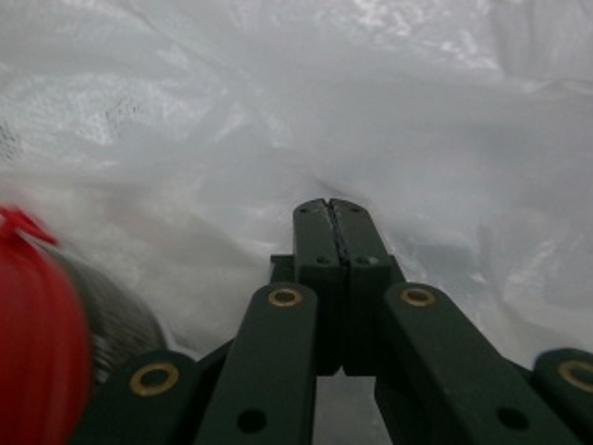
Q1. Identify the one closer to the camera: pixel (x=323, y=223) or pixel (x=100, y=173).
A1. pixel (x=323, y=223)

Q2. Which of these is closer to the viewer: pixel (x=236, y=132) or pixel (x=538, y=418)?
A2. pixel (x=538, y=418)

Q3. Compute the norm of the vector from pixel (x=362, y=280) to pixel (x=401, y=306). Give it in cm.
A3. around 1.1 centimeters

Q4. Estimate how far from the lens pixel (x=401, y=306) is. Give it in cm.
A4. around 6.8 centimeters

Q5. How far back from the lens is pixel (x=416, y=314)? Give it in cm.
A5. around 6.6 centimeters

Q6. What's the z-distance of pixel (x=362, y=280) from the camera? Give it in cm.
A6. around 7.7 centimeters

